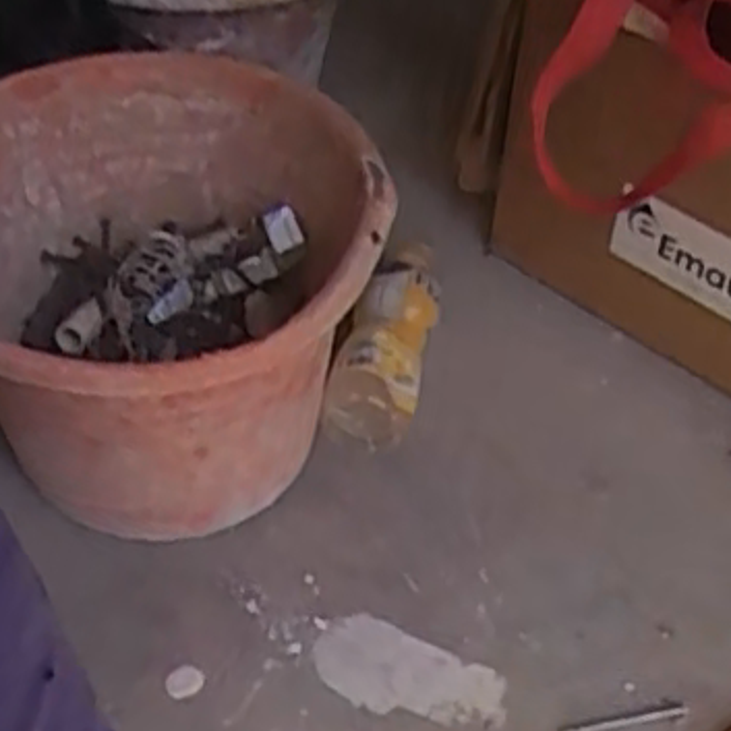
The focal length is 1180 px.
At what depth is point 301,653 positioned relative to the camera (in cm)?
65.7

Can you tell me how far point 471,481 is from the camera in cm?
76.0

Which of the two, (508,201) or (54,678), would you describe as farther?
(508,201)

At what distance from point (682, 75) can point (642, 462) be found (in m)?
0.247

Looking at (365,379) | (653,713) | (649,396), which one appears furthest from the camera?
(649,396)

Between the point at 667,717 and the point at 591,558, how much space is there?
0.371 feet

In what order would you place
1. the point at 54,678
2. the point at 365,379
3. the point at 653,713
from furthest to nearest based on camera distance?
1. the point at 365,379
2. the point at 653,713
3. the point at 54,678

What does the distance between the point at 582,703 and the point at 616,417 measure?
0.739ft

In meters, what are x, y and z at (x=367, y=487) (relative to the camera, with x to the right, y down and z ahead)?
(0.001, 0.078, 0.746)

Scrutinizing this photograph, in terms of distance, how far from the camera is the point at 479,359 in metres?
0.843

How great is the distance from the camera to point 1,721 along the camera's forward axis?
0.361m

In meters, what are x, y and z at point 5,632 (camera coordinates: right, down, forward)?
(-0.113, 0.084, 0.368)

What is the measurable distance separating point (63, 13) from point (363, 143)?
24.4 cm

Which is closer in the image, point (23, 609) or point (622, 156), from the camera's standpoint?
point (23, 609)

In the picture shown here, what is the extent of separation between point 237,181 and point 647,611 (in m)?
0.369

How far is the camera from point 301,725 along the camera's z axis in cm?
63.0

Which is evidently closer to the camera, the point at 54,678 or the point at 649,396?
the point at 54,678

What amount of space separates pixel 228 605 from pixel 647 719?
0.245m

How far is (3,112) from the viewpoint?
689mm

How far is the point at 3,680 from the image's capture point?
36.4 centimetres

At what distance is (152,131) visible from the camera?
2.444ft

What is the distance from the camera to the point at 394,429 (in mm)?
748

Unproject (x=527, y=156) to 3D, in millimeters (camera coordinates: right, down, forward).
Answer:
(105, -136, 771)
